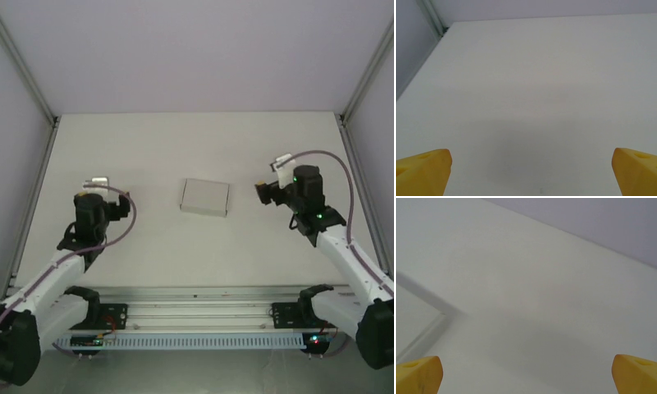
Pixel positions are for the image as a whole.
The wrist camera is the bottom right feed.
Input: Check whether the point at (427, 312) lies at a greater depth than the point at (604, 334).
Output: No
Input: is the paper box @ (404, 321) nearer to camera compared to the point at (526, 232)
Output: Yes
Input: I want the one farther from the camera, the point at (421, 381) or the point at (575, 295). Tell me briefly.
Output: The point at (575, 295) is the farther one.
